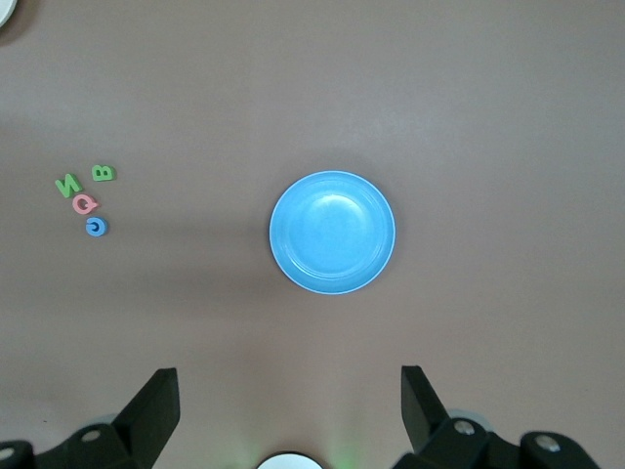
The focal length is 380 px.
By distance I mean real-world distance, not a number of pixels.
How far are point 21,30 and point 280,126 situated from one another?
1.364 ft

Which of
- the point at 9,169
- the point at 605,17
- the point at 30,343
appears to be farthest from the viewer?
the point at 30,343

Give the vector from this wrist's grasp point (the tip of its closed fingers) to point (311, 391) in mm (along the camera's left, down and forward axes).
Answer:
(-4, 217, 508)

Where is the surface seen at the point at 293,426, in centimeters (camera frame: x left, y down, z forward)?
(3.9, 34.7, 68.5)

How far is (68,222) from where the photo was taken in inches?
24.49

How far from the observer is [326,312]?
0.64m

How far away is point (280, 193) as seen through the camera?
1.996 feet

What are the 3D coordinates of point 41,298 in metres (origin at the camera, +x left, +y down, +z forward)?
(0.473, 0.108, 0.648)

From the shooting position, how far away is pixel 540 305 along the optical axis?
63.5cm

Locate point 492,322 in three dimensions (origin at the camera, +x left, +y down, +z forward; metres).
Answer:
(-0.304, 0.148, 0.642)

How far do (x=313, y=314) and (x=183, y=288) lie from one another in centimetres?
22.6

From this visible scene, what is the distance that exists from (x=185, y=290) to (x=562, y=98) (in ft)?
2.22

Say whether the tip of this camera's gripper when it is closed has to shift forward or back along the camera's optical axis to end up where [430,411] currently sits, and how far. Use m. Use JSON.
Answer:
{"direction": "back", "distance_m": 0.050}

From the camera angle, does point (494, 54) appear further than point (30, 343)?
No

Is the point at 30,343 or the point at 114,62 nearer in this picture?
the point at 114,62

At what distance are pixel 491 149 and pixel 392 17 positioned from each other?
253 mm

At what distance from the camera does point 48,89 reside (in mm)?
584

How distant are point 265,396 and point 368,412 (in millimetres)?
189

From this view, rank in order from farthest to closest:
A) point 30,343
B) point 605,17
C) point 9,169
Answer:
point 30,343 → point 9,169 → point 605,17

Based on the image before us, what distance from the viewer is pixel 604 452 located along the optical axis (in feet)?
2.25

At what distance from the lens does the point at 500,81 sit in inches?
22.49

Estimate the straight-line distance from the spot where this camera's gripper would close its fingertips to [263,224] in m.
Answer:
0.47

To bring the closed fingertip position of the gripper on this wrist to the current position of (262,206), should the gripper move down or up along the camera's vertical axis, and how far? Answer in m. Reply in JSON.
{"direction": "up", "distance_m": 0.107}

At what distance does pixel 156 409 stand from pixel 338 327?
539 millimetres

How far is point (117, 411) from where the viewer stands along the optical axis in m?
0.69

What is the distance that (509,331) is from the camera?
64.5cm

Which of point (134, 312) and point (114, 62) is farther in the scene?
point (134, 312)
